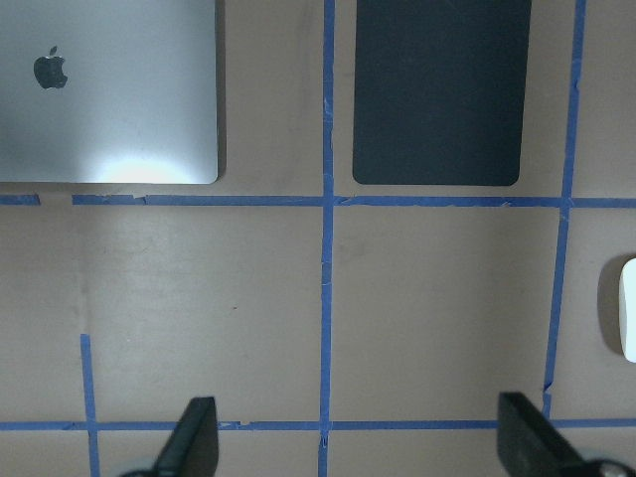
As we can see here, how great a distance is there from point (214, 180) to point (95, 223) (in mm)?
126

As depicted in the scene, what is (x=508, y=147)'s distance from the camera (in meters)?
0.453

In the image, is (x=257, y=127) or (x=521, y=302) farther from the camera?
(x=521, y=302)

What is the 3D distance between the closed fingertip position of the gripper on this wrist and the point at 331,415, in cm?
35.9

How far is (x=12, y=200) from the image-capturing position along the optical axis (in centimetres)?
44.9

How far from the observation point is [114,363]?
0.478m

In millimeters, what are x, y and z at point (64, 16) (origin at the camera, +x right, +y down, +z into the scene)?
(-232, -201, 416)

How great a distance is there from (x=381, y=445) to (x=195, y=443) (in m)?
0.427

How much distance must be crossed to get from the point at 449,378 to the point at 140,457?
0.342 m

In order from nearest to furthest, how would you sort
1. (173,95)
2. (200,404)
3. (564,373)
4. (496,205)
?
(200,404)
(173,95)
(496,205)
(564,373)

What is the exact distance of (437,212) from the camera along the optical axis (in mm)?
462

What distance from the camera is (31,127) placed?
431 mm

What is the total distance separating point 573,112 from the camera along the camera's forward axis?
0.450 meters

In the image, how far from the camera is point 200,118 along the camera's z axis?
43.5 cm

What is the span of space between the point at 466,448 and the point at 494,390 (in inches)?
2.88

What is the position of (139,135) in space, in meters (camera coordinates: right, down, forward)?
(-0.170, -0.097, 0.436)

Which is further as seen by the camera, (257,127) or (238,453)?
(238,453)

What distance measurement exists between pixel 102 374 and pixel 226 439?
0.146 meters

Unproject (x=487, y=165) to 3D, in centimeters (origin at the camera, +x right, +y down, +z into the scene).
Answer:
(16.5, -7.2, 45.5)

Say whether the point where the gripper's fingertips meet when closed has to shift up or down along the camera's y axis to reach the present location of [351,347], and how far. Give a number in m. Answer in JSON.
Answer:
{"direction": "down", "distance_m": 0.056}

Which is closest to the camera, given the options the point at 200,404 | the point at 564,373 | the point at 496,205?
the point at 200,404

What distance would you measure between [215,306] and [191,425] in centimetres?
35.3

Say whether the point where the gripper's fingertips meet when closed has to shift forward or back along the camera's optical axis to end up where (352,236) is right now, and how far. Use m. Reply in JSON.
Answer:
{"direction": "forward", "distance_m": 0.303}

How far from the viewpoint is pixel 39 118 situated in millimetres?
430

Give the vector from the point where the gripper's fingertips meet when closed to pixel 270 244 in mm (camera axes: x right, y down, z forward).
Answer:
(-61, -51, 303)

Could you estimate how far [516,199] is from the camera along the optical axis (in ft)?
1.515

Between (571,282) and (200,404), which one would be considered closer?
(200,404)
